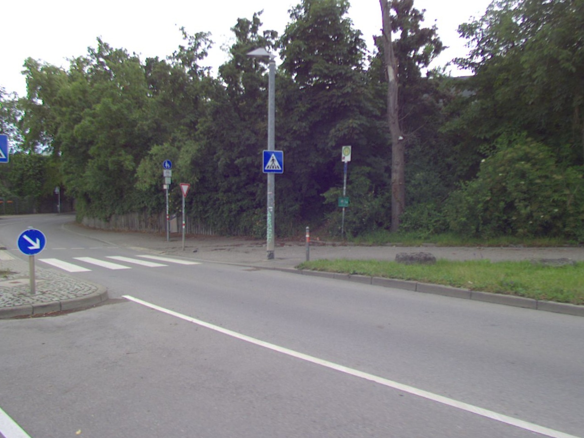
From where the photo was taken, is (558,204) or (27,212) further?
(27,212)

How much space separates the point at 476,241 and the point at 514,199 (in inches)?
66.1

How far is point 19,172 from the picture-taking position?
63763 millimetres

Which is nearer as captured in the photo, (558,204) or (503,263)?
(503,263)

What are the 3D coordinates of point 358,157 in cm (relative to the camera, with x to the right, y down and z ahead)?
(259, -232, 1785)

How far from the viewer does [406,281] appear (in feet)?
28.3

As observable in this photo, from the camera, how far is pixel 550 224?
14.6 metres

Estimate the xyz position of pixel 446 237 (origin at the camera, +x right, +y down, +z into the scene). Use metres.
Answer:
(5.10, 0.59, 15.33)

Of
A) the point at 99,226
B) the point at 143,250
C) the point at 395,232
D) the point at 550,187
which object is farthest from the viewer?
the point at 99,226

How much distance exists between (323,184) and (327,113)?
19.9ft

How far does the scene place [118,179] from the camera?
27.1 meters

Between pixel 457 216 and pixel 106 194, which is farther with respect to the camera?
pixel 106 194

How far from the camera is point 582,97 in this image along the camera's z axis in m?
13.4

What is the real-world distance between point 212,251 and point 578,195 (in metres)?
12.1

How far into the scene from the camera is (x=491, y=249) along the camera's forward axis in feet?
45.7

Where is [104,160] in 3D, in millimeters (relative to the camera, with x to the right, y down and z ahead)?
(-10012, -3036, 24329)

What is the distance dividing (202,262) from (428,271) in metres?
7.41

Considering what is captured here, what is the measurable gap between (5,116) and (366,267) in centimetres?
4204

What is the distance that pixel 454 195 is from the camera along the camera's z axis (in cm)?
1506

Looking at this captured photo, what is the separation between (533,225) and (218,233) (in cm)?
1295

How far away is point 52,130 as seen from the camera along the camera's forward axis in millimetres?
37254

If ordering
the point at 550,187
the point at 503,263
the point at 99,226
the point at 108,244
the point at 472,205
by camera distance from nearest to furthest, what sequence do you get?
the point at 503,263
the point at 550,187
the point at 472,205
the point at 108,244
the point at 99,226

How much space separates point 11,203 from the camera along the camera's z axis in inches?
2342
